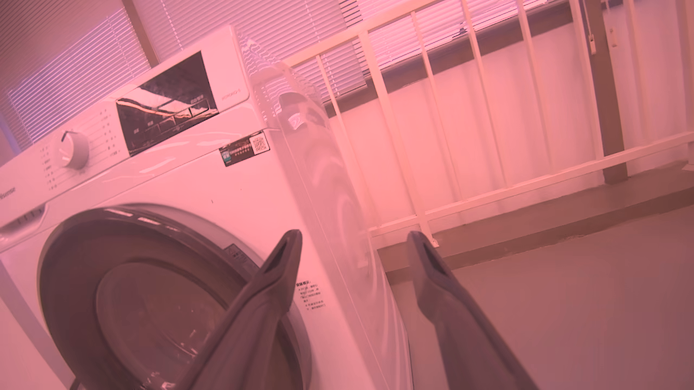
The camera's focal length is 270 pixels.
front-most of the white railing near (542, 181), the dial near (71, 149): The dial.
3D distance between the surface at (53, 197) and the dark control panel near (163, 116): 250 mm.
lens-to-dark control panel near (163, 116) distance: 348 mm.
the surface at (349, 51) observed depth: 1012 mm.
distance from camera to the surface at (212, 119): 331 mm.
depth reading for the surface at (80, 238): 368 mm.
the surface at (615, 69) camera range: 932 mm.
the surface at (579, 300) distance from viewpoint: 728 mm.
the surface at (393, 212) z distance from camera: 1159 mm.
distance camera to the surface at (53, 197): 400 mm.
